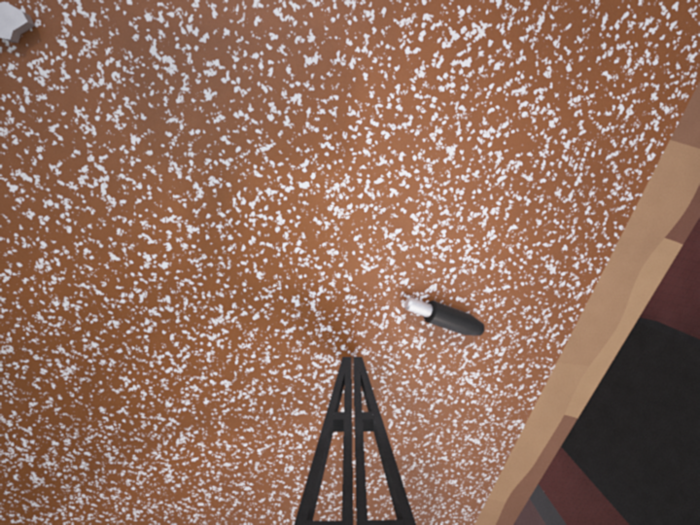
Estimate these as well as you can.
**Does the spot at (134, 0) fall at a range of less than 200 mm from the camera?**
Yes.

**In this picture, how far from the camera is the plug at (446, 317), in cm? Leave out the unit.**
10.5

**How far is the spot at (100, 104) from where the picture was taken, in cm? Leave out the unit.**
8.2

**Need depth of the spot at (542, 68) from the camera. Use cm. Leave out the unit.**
9.0

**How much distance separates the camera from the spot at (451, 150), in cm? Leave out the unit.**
9.5

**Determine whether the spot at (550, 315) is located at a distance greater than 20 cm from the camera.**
No.

